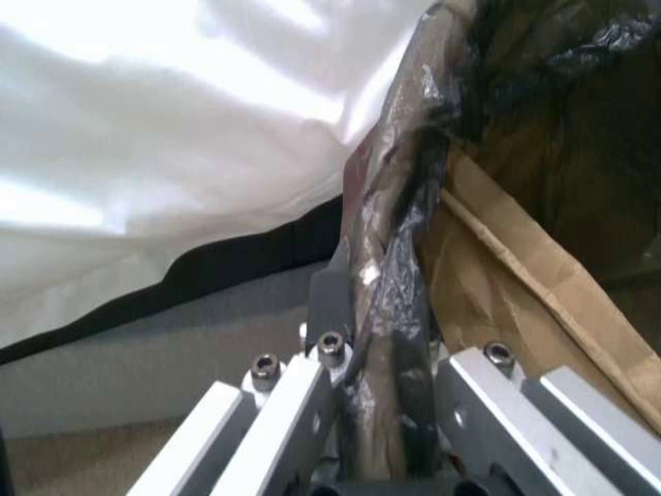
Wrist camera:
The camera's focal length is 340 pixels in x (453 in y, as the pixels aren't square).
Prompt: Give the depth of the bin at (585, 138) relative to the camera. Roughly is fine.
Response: around 20 cm

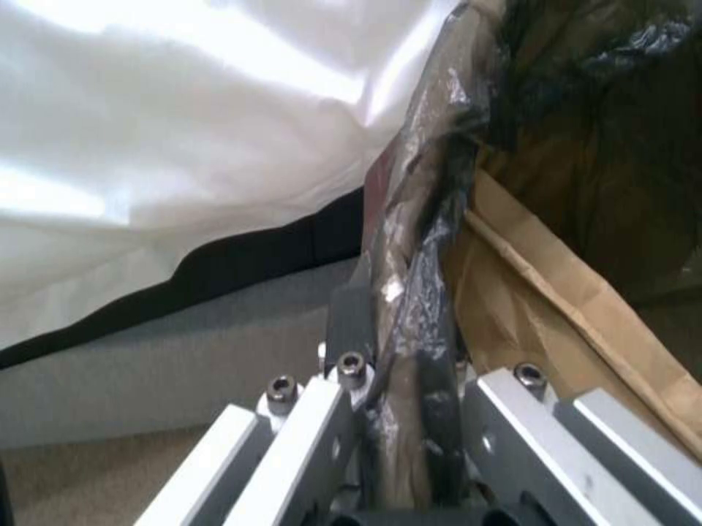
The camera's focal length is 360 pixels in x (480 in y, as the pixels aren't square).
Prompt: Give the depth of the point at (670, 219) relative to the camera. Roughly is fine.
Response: around 21 cm

